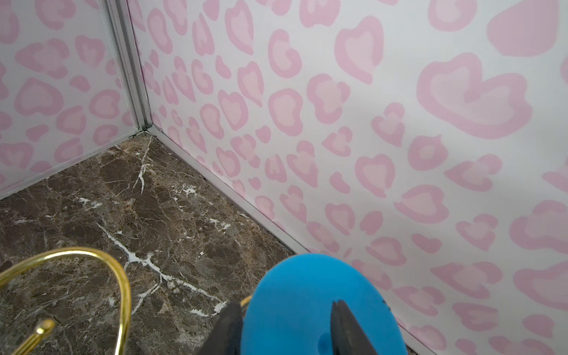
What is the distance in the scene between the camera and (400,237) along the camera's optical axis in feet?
1.229

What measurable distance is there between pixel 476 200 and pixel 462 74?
0.139 meters

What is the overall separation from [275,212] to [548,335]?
1.428 feet

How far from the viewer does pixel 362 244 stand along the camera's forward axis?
430 millimetres

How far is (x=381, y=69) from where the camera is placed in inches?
10.97

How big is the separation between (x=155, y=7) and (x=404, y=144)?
0.474 metres

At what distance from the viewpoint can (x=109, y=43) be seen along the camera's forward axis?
1.708 ft

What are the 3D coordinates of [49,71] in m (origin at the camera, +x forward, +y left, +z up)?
(0.470, 0.445, 0.189)

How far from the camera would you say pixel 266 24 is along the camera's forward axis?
33.3 centimetres

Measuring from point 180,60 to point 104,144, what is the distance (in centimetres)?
33.1

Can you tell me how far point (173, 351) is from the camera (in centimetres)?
37.0

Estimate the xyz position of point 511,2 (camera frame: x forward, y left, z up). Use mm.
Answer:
(198, -186, 134)

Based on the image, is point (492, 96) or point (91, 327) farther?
point (91, 327)

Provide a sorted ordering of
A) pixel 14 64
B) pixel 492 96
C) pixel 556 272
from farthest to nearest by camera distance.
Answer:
1. pixel 14 64
2. pixel 556 272
3. pixel 492 96

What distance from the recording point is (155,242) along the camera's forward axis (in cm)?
46.3

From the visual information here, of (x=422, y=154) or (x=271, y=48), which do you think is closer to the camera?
(x=422, y=154)

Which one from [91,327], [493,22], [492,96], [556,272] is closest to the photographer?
[493,22]

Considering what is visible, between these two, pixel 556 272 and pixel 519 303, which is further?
pixel 519 303

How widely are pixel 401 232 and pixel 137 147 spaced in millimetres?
590

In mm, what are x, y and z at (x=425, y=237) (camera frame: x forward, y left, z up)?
(350, -201, -79)

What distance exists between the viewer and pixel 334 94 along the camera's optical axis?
12.80 inches

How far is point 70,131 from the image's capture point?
55.5cm

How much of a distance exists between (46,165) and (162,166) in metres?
0.247
